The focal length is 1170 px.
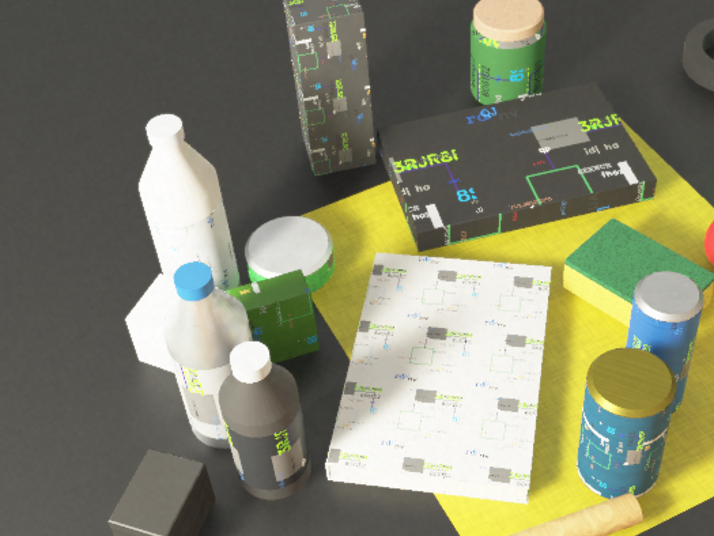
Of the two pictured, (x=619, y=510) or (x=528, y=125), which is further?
(x=528, y=125)

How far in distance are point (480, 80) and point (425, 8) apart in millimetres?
203

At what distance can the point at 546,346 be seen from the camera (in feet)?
3.464

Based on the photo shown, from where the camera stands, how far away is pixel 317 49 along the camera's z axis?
112.1 centimetres

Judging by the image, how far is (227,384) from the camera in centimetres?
89.9

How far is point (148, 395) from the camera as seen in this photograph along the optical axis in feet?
3.451

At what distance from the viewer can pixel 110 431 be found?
1.027 metres

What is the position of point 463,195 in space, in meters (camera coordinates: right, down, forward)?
(0.105, -0.072, 1.157)

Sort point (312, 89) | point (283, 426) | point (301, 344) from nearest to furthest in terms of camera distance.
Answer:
point (283, 426), point (301, 344), point (312, 89)

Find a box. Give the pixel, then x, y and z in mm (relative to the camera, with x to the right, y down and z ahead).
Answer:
(280,314), at (-67, 41, 1022)

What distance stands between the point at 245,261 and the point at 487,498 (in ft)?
1.170

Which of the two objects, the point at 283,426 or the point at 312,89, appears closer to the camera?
the point at 283,426

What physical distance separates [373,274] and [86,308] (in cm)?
28.2

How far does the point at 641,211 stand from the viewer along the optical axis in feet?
3.815

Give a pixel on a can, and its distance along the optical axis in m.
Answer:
(624, 422), 0.860 m

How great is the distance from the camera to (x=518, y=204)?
3.747 ft

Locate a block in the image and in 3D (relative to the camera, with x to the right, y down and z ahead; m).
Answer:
(162,510), at (-0.151, 0.189, 0.904)

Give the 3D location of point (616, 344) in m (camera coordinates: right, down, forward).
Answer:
(0.233, 0.069, 1.051)

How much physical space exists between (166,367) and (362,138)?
323 millimetres

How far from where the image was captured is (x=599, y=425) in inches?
34.66
